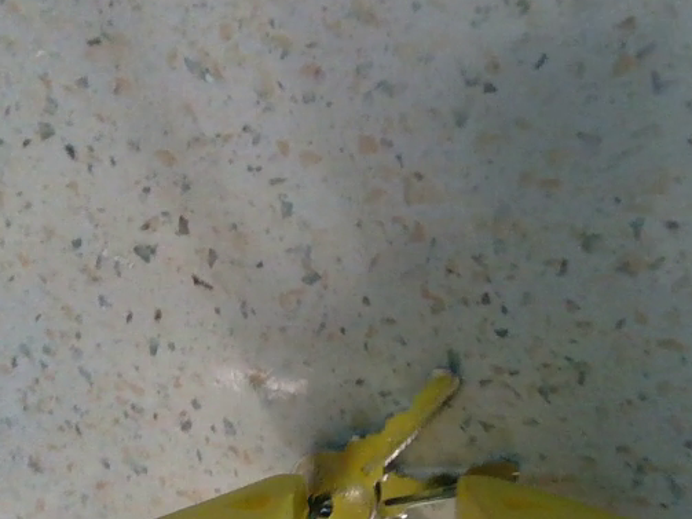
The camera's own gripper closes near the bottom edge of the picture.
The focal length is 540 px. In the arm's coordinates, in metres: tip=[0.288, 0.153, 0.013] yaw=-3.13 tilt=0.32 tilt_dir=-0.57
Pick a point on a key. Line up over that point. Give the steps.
Key: pixel (395, 441)
Spot straight below the gripper: (384, 501)
Error right in the picture ≈ 0.001 m
Error up in the picture ≈ 0.011 m
Picture right, in the arm's axes = (cos(yaw), sin(yaw)) = (cos(-3.13), sin(-3.13)) = (-1.000, -0.012)
Picture up, in the arm's axes = (-sin(yaw), cos(yaw)) = (0.012, -1.000)
Move = error right * picture right + error up * picture up = 0.001 * (-1.000, -0.012) + 0.011 * (0.012, -1.000) = (-0.001, -0.011) m
Goal = tip + move = (0.288, 0.153) + (-0.001, -0.011) = (0.287, 0.142) m
Distance to move = sqrt((-0.001)^2 + (-0.011)^2) = 0.011 m
Lined up before the move (within 0.02 m)? 0.011 < 0.02, so yes
